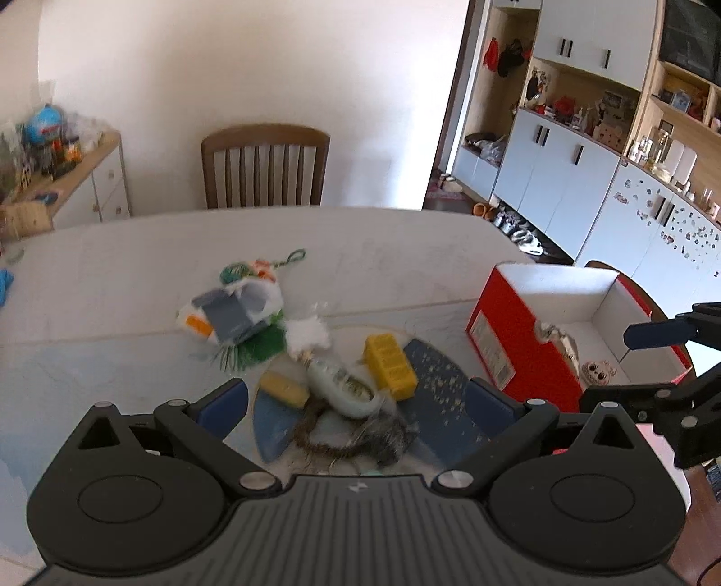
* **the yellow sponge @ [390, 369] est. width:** 1.6 inches
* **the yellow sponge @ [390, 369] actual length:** 3.0 inches
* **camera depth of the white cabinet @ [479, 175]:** 108.0 inches
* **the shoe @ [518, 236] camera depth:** 91.9 inches
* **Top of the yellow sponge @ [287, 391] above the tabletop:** 0.6 inches
